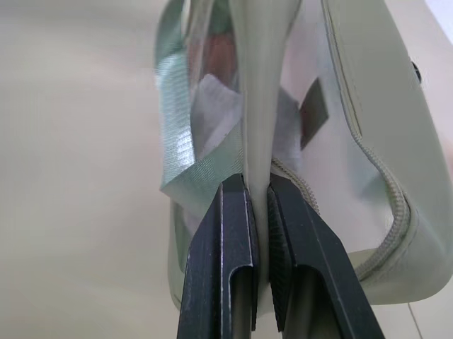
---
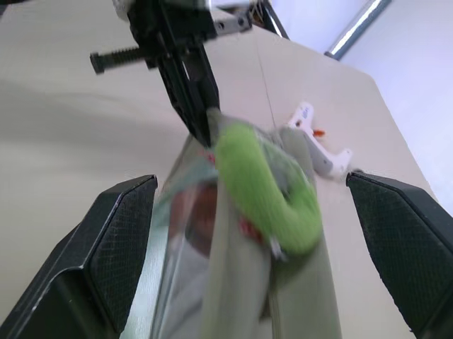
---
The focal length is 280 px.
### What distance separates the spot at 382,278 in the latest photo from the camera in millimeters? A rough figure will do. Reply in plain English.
The depth is 80mm.

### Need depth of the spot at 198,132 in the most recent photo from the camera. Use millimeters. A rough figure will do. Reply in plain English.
Its depth is about 205mm.

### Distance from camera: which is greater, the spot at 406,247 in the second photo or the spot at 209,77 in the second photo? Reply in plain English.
The spot at 209,77 in the second photo is farther.

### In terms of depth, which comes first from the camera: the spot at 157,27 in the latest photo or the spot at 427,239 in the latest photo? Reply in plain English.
It's the spot at 427,239 in the latest photo.

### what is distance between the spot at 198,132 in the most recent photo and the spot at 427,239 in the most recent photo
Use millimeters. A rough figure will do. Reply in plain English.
Around 162mm, point to point.

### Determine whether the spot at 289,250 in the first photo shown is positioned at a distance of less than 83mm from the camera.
yes

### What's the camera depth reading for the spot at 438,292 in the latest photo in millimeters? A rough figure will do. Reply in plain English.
It's about 61mm away.

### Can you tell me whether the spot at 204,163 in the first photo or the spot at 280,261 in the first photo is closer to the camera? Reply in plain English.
The spot at 280,261 in the first photo is closer to the camera.

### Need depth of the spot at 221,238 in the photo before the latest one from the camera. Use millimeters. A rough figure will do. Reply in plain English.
About 63mm.

